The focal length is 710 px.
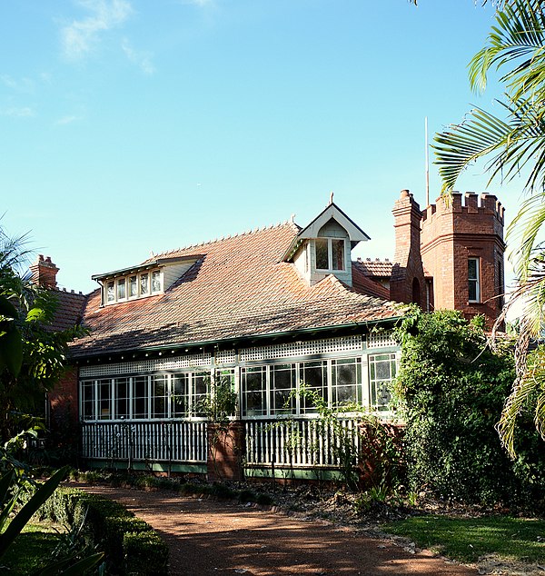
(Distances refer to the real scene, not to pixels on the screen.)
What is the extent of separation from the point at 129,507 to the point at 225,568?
212 inches

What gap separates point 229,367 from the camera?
59.0ft

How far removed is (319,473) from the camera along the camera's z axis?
15602 millimetres

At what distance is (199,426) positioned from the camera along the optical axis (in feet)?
60.1

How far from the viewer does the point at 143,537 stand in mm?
7785

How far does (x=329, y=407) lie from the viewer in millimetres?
15875

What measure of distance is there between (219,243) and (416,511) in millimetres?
17301

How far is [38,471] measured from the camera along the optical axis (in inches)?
653

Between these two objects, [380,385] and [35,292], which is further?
[380,385]

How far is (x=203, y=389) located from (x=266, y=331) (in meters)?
2.92

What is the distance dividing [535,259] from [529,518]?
6.45 m

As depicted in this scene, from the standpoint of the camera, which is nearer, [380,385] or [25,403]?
[25,403]

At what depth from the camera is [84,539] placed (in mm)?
9227

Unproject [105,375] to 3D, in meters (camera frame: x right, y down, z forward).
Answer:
(-4.95, 2.61, 21.23)

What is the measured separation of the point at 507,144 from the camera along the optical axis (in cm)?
701

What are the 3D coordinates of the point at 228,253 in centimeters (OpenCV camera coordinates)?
(-161, -124, 2605)

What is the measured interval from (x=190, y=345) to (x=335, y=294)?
3.98m

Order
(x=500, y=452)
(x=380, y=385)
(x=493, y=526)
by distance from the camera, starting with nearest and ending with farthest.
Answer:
(x=493, y=526) < (x=500, y=452) < (x=380, y=385)

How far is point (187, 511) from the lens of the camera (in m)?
12.8

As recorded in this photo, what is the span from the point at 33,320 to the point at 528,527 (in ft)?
25.6

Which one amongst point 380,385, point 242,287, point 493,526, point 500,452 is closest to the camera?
point 493,526

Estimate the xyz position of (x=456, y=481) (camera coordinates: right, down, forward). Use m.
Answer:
(3.26, 3.44, 12.68)

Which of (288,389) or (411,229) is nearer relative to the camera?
(288,389)
